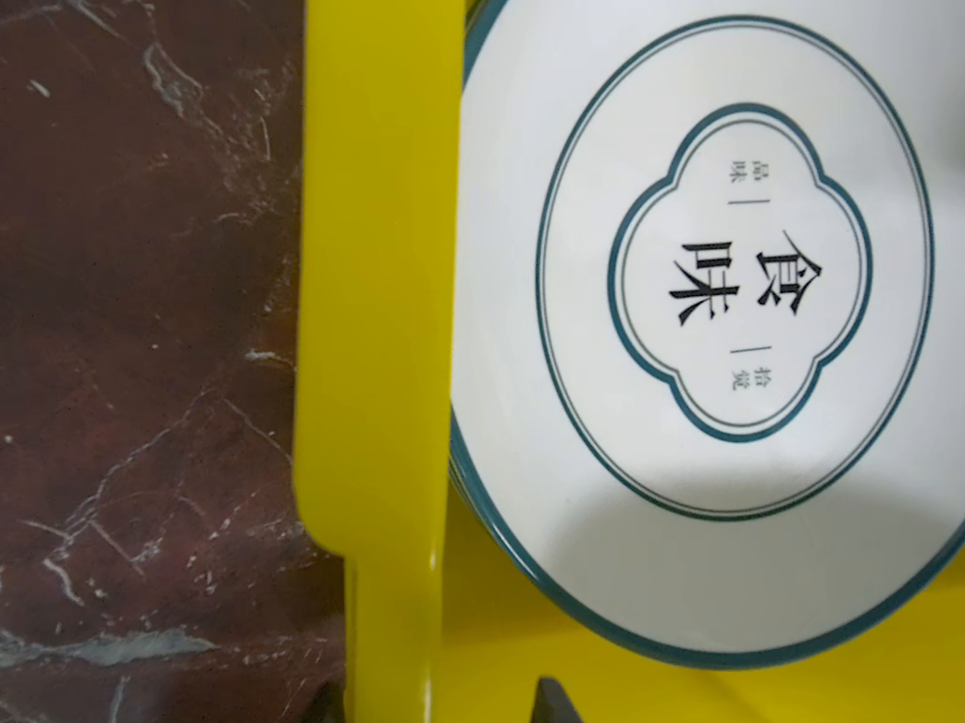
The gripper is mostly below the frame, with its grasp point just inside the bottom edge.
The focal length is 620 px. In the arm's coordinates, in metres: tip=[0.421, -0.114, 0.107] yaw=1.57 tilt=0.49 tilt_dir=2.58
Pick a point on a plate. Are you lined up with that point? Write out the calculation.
Plate: pixel (764, 207)
Where the gripper would land: (434, 714)
Gap right in the picture ≈ 0.115 m
Gap up in the picture ≈ 0.085 m
Picture right, in the arm's axes = (cos(yaw), sin(yaw)) = (cos(1.57), sin(1.57)) = (0.001, 1.000)
Picture up, in the arm's axes = (-sin(yaw), cos(yaw)) = (-1.000, 0.001)
Move = gap right * picture right + gap up * picture up = 0.115 * (0.001, 1.000) + 0.085 * (-1.000, 0.001) = (-0.085, 0.115) m
New position = tip + move = (0.421, -0.114) + (-0.085, 0.115) = (0.336, 0.001) m
Length of the move = sqrt((-0.085)^2 + 0.115^2) = 0.143 m
Lined up (within 0.02 m)? 0.143 >= 0.02, so no
